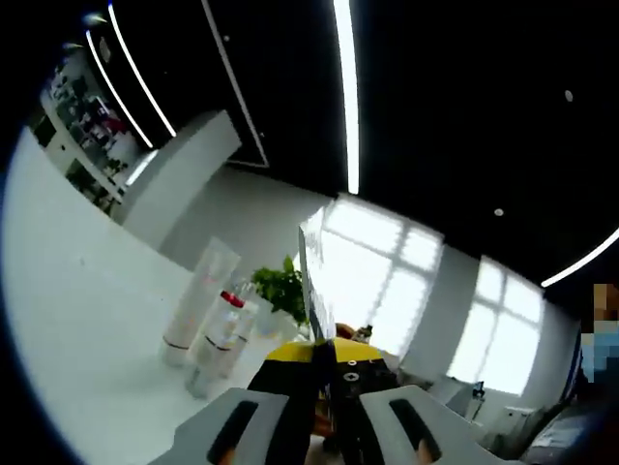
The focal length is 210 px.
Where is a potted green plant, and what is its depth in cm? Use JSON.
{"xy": [278, 286], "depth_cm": 93.4}
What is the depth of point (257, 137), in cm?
257.8
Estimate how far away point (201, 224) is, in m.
2.948
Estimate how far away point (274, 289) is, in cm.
91.2
